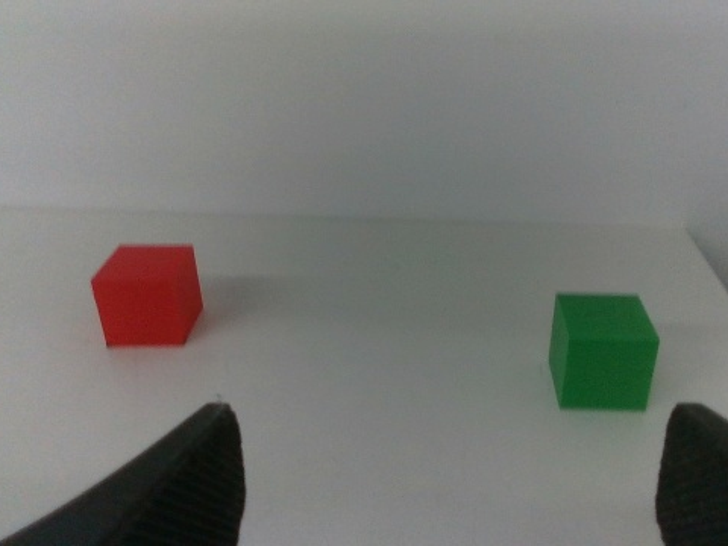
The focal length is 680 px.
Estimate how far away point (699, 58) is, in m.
0.56
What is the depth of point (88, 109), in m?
0.61
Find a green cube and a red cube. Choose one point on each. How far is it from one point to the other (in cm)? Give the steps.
Green cube: at (604, 352), depth ≈ 37.5 cm
Red cube: at (147, 296), depth ≈ 43.4 cm
Gap across the image ≈ 27.3 cm
Depth gap = 43.4 - 37.5 = 5.9 cm
Total distance = √(gap across the image² + depth gap²) = √(27.3² + 5.9²) = 27.9 cm
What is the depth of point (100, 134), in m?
0.62
